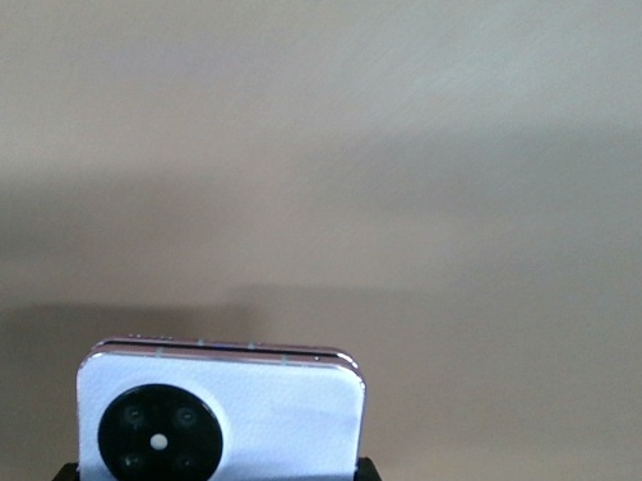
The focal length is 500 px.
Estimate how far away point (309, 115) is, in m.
0.193
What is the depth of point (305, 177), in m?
0.200
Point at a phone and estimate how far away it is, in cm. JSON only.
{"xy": [220, 445], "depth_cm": 12.6}
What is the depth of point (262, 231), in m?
0.205
